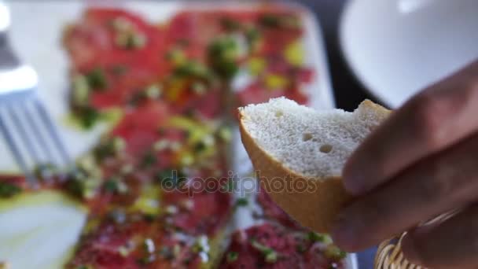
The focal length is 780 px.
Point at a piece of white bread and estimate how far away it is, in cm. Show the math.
Position in the image: (305, 154)
Endpoints: (288, 99), (327, 231)
Apparent size = √((327 − 288)² + (231 − 99)²) = 138 px
Real size ≈ 5.8 cm
Depth = focal length × real size ÷ apparent size = 780 × 5.8 ÷ 138 = 32.8 cm
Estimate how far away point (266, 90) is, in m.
0.483
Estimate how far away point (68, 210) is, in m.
0.419
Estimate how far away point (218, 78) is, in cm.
49.9
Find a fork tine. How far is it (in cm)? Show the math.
Position in the image: (52, 131)
Endpoints: (34, 98), (68, 164)
Apparent size = √((68 − 34)² + (164 − 98)²) = 74 px
Real size ≈ 4.3 cm
Depth = focal length × real size ÷ apparent size = 780 × 4.3 ÷ 74 = 45.3 cm
